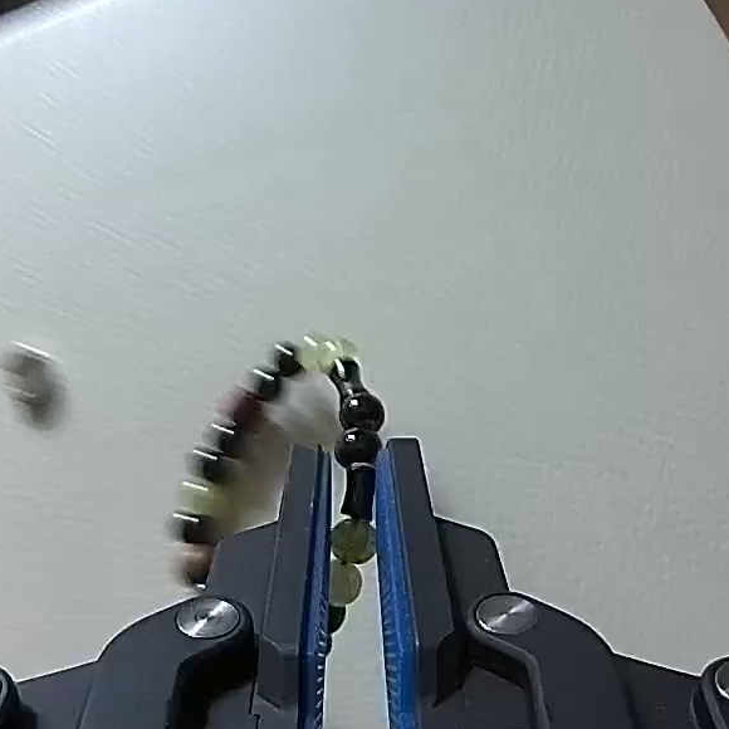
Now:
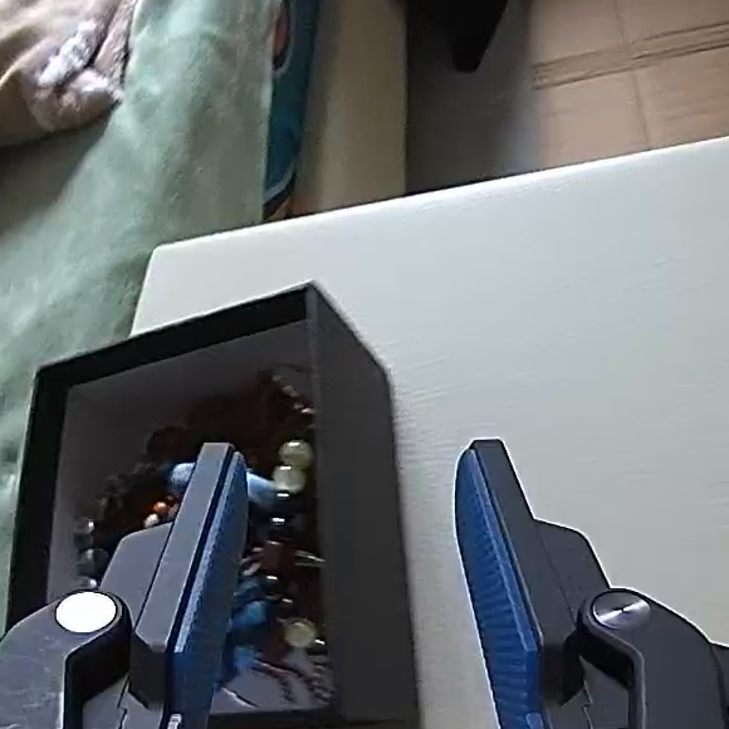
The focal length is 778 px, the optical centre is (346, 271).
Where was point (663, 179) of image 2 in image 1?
out of view
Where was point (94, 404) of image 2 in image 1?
out of view
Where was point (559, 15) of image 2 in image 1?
out of view
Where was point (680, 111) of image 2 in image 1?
out of view
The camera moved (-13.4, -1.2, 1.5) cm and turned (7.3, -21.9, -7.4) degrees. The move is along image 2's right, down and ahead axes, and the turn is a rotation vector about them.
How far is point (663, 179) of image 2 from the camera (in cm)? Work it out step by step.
In image 1: out of view, so can't triangulate
Estimated depth: about 25.0 cm
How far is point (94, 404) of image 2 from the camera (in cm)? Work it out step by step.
In image 1: out of view, so can't triangulate
Estimated depth: about 25.4 cm
